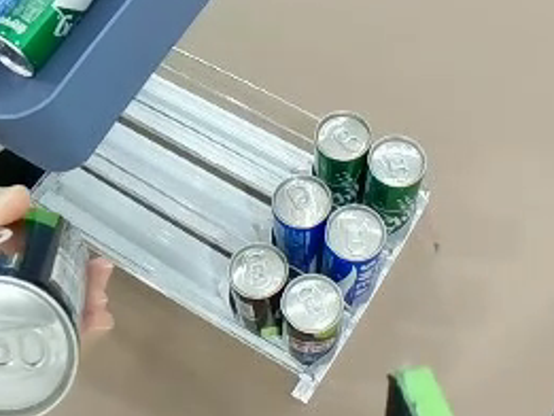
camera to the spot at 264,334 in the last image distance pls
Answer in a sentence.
It's roughly 28.5 in from the lens.

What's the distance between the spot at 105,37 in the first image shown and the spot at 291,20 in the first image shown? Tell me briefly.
16.7 in or so.

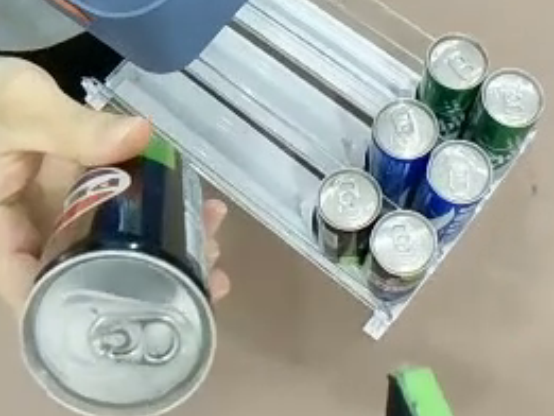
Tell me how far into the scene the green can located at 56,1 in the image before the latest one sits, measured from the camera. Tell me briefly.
Around 23.3 in.

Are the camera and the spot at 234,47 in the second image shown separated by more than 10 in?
yep

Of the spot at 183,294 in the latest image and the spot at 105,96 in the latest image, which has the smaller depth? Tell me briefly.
The spot at 183,294 in the latest image, I think.

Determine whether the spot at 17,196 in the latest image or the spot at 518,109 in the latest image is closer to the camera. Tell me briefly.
Closer: the spot at 17,196 in the latest image

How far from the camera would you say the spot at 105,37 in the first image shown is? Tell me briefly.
20.9 in or so.

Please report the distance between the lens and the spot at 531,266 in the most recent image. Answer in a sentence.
I'd say 27.5 in.

